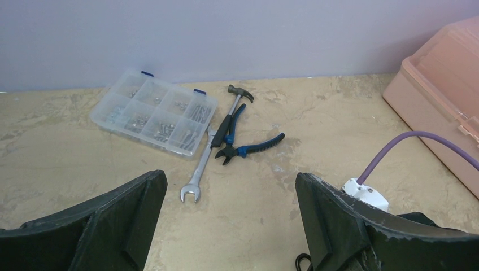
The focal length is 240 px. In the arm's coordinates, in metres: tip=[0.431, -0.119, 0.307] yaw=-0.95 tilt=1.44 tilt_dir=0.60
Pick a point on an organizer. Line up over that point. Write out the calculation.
Organizer: pixel (150, 110)
Going straight down, the gripper lands at: (212, 253)
Gap right in the picture ~ -0.136 m
Gap up in the picture ~ 0.240 m
Picture right, in the arm's axes = (cos(yaw), sin(yaw)) = (cos(-0.95), sin(-0.95)) = (0.582, -0.813)
Picture up, in the arm's axes = (-sin(yaw), cos(yaw)) = (0.813, 0.582)
Move = gap right * picture right + gap up * picture up = -0.136 * (0.582, -0.813) + 0.240 * (0.813, 0.582) = (0.116, 0.250) m
Goal = tip + move = (0.431, -0.119) + (0.116, 0.250) = (0.547, 0.131) m
Length of the move = sqrt(0.116**2 + 0.250**2) = 0.276 m
Lined up already (within 0.02 m)? 0.276 >= 0.02, so no
